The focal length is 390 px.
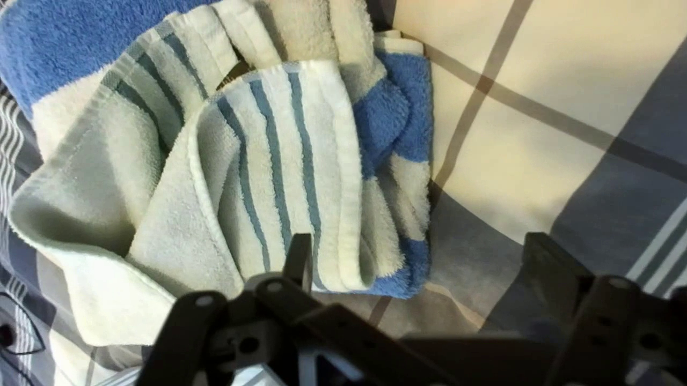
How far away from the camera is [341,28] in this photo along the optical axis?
0.766 ft

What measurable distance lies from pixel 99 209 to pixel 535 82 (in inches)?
11.20

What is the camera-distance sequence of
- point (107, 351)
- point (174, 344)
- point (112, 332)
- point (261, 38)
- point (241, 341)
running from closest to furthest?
1. point (174, 344)
2. point (241, 341)
3. point (261, 38)
4. point (112, 332)
5. point (107, 351)

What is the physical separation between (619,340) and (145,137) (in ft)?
0.852

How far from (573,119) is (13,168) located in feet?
1.840

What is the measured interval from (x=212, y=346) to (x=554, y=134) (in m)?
0.209

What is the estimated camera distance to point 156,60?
24.4 cm

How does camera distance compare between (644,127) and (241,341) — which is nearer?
(241,341)

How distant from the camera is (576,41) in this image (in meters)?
0.207

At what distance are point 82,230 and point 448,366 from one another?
0.887ft

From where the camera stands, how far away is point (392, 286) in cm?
26.2

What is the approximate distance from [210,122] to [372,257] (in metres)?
0.130

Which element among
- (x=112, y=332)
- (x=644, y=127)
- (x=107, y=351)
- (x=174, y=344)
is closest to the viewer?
(x=174, y=344)

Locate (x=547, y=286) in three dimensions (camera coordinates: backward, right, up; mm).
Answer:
(-142, 72, -33)

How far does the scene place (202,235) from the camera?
264 mm

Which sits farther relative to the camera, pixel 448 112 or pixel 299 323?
pixel 448 112

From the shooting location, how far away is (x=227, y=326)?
0.353ft

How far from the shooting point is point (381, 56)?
248 mm

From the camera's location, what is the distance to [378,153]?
10.01 inches

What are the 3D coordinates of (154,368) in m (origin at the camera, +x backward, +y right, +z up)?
(-0.084, -0.041, -0.037)

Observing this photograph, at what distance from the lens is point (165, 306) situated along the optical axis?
286mm

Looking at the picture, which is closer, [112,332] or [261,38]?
[261,38]

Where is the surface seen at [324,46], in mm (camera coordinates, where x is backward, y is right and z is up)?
(-240, -14, 90)
